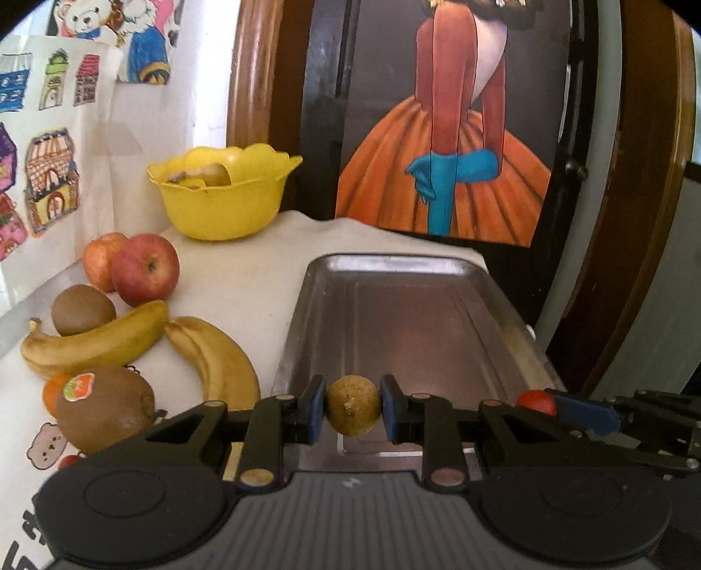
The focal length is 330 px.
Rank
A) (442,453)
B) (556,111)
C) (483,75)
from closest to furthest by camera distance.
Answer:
1. (442,453)
2. (483,75)
3. (556,111)

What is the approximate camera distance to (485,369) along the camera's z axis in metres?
0.243

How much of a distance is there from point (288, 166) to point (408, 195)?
431 millimetres

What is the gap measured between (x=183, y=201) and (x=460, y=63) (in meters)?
0.715

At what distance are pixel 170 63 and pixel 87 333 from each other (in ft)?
1.411

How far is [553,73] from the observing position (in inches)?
23.95

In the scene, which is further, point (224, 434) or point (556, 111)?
point (556, 111)

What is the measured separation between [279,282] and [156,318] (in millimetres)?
145

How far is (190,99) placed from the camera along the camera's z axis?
43.1 centimetres

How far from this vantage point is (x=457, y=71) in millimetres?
617

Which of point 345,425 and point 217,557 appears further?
point 345,425

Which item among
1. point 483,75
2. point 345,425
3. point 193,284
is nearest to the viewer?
point 345,425

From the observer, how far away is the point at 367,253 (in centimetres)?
38.9

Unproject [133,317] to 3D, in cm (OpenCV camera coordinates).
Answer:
(-17.2, 1.0, 21.4)

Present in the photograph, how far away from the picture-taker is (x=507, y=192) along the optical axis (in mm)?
799

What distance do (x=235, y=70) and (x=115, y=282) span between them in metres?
0.414

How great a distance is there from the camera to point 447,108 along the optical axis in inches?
26.37

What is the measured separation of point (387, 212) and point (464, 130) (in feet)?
0.991

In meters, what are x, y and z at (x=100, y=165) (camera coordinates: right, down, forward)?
(-0.307, -0.170, 0.280)

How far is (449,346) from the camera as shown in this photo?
0.269 m

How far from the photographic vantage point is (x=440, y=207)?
2.650 feet

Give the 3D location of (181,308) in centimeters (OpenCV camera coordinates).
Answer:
(-16.3, 0.3, 28.1)

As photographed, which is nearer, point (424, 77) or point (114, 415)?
point (114, 415)
